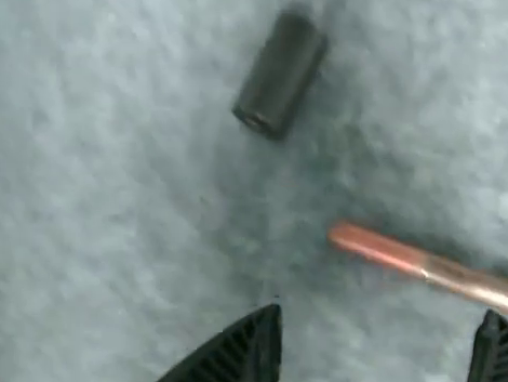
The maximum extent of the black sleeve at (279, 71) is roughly 1.5 inches.
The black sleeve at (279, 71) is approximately 0.7 inches in width.
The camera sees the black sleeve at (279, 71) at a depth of 5.7 inches.
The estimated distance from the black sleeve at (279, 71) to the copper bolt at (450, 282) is 3.2 inches.
